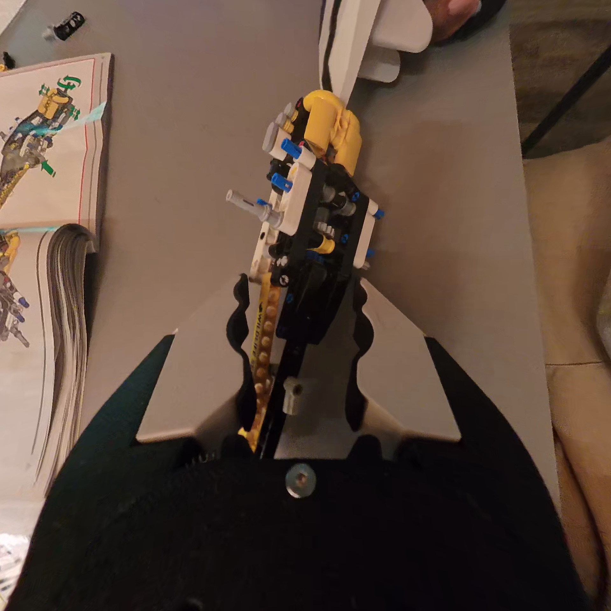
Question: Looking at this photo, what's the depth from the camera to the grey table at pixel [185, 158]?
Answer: The camera is separated from the grey table at pixel [185, 158] by 20.5 cm.

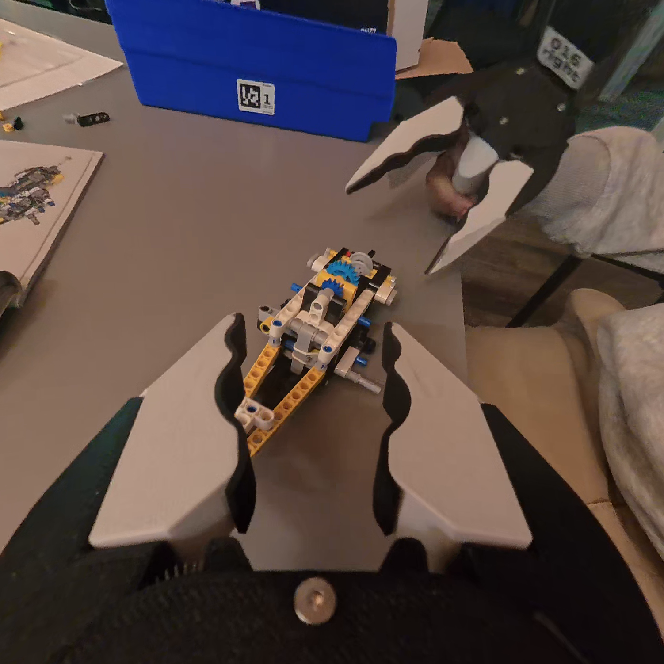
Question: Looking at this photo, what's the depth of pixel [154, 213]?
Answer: The camera is separated from pixel [154, 213] by 31.1 cm.

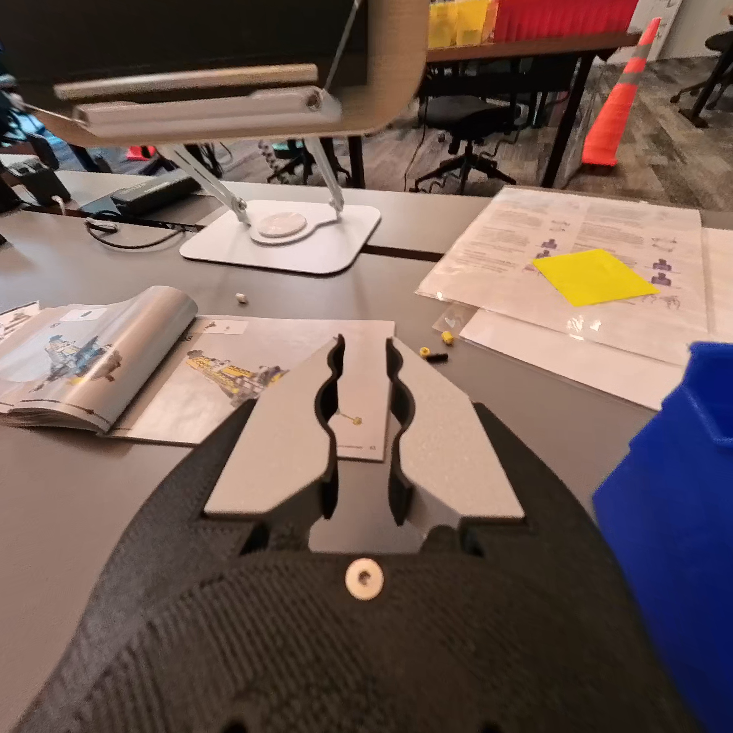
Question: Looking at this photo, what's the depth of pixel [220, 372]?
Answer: The camera is separated from pixel [220, 372] by 24.2 cm.

